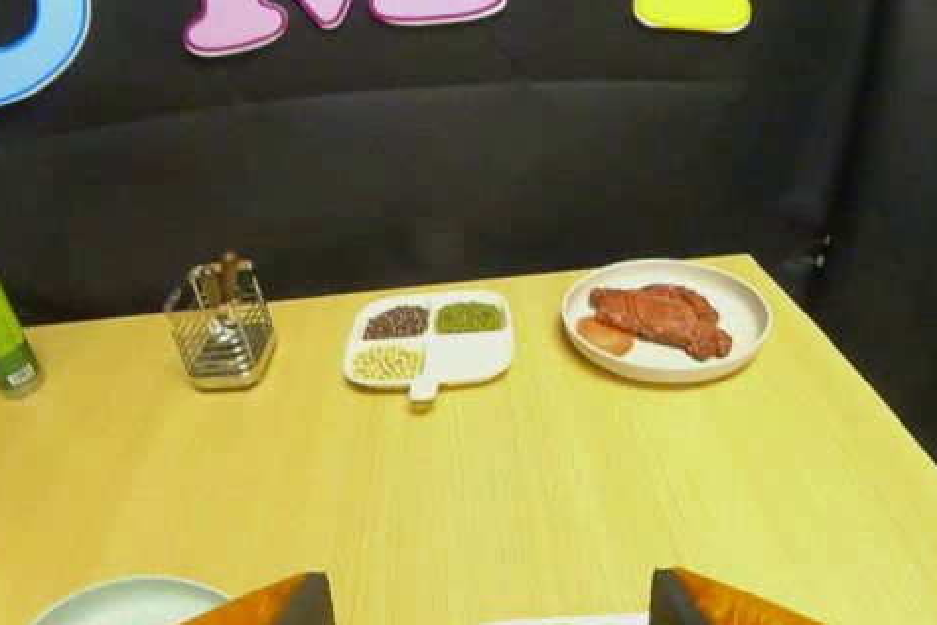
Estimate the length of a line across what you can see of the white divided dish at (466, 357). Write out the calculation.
True size ≈ 16.3 cm
Edge pixels: (343, 353), (512, 342)
Apparent size = √((512 − 343)² + (353 − 342)²) = 169 px
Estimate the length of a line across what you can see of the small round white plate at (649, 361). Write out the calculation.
True size ≈ 20.9 cm
Edge pixels: (560, 313), (771, 330)
Apparent size = √((771 − 560)² + (330 − 313)²) = 212 px
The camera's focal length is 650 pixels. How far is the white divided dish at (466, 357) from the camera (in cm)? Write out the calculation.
Depth = focal length × true size / apparent size = 650 × 16.3 / 169 = 62.7 cm
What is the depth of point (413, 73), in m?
0.675
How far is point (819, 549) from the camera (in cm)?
36.7
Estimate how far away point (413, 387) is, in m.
0.556
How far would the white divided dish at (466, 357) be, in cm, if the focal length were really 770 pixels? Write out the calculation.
Depth = focal length × true size / apparent size = 770 × 16.3 / 169 = 74.3 cm
